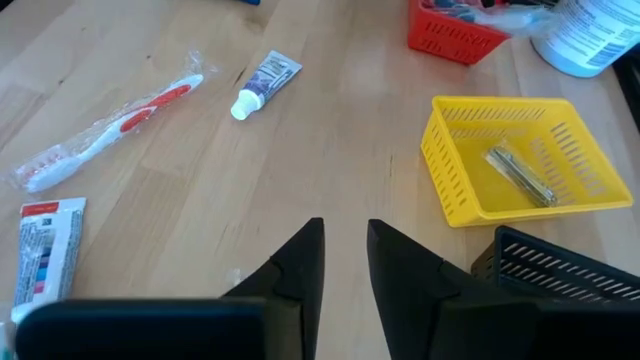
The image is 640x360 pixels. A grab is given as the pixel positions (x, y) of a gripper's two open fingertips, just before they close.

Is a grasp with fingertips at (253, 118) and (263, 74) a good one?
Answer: No

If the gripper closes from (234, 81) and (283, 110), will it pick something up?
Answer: Yes

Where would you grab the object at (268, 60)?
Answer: [[242, 73], [286, 98]]

